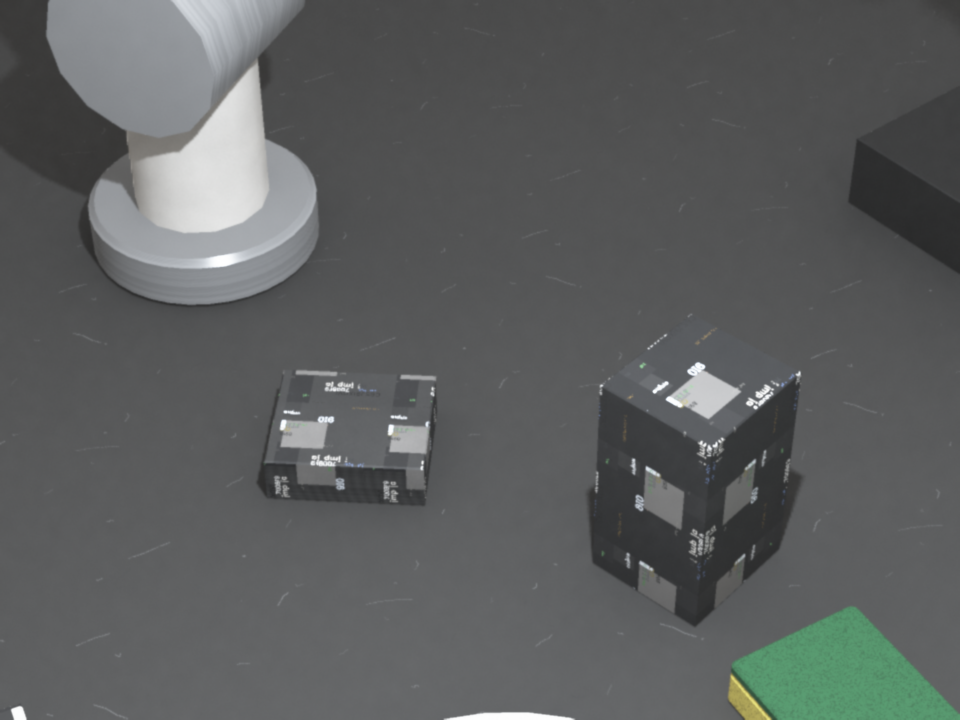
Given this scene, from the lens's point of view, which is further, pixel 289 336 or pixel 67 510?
pixel 289 336

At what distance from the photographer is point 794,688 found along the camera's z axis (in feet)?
3.233

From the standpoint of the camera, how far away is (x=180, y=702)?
3.331 feet

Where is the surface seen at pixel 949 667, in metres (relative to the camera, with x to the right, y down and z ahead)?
(0.230, 0.151, 1.029)

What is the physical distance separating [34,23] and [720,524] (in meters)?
0.706

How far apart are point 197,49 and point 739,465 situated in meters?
0.369

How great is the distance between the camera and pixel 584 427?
3.806ft

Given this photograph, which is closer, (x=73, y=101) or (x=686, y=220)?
(x=686, y=220)

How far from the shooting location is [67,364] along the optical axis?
1202mm

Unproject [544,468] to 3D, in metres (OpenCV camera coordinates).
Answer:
(0.035, 0.059, 1.136)

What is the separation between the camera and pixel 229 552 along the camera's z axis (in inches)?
42.92

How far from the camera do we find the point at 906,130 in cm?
128.6

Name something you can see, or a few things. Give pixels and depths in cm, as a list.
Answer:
- box (352,437): 111.5 cm

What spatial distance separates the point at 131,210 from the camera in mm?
1254

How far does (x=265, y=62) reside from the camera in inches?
56.59

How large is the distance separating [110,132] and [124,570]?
396 millimetres

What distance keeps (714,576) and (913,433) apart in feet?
0.596

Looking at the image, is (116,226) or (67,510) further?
(116,226)
